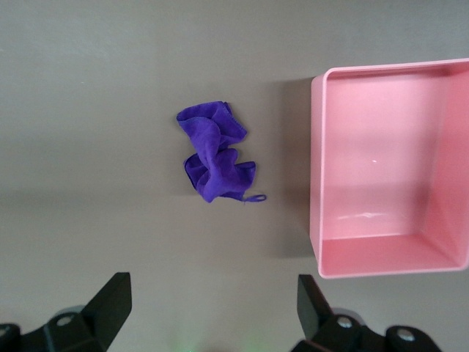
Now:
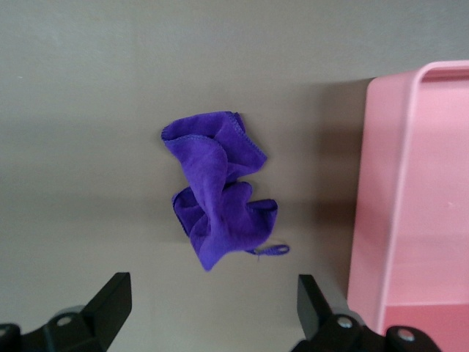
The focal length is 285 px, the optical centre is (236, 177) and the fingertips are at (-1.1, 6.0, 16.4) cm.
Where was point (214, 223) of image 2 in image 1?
[212, 169]
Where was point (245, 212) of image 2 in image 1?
[234, 168]
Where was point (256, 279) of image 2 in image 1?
[243, 220]
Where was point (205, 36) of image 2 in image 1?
[204, 52]
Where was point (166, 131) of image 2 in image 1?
[179, 115]
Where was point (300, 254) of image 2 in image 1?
[274, 202]
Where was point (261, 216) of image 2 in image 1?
[245, 172]
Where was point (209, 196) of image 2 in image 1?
[208, 153]
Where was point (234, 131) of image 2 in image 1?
[224, 114]
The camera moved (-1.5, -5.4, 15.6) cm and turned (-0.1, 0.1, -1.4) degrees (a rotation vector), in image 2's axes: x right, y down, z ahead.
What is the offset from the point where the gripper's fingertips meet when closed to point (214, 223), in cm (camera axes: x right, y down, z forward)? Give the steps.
In image 1: (212, 169)
Lens distortion: small
Corrected for the turn = (212, 169) rotated by (0.1, -0.1, 1.4) degrees = (212, 168)
Shift in y = 168 - 223 = -55 px
Pixels from centre = 168 - 177 = -9 px
Depth = (focal length * move down - pixels from centre * move ahead) / shift = (285 * (-5.4) - (-9) * 15.6) / (-55) = (-1539 - (-140.4)) / (-55) = -1398.6 / (-55) = 25.4 cm
Right of the camera = (x - centre x) * depth / focal length = (214 - 236) * 25.4 / 285 = -2.0 cm
Down from the camera = (y - centre y) * depth / focal length = (223 - 177) * 25.4 / 285 = 4.1 cm
From the fingertips = (right, down, depth) - fingertips = (-2.0, 4.1, 25.4) - (-1.1, 6.0, 16.4) = (-0.9, -1.9, 9.0) cm
Would closing now pinch that exact spot? no
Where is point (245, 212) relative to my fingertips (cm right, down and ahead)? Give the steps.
In image 1: (234, 168)
Lens distortion: small
Corrected for the turn = (234, 168) rotated by (0.1, -0.1, 1.4) degrees = (234, 167)
Shift in y = 167 - 212 = -45 px
Pixels from centre = 167 - 177 = -10 px
Depth = (focal length * move down - pixels from centre * move ahead) / shift = (285 * (-5.4) - (-10) * 15.6) / (-45) = (-1539 - (-156)) / (-45) = -1383 / (-45) = 30.7 cm
Right of the camera = (x - centre x) * depth / focal length = (245 - 236) * 30.7 / 285 = 1.0 cm
Down from the camera = (y - centre y) * depth / focal length = (212 - 177) * 30.7 / 285 = 3.8 cm
From the fingertips = (right, down, depth) - fingertips = (1.0, 3.8, 30.7) - (-1.1, 6.0, 16.4) = (2.1, -2.2, 14.3) cm
Would closing now pinch that exact spot? no
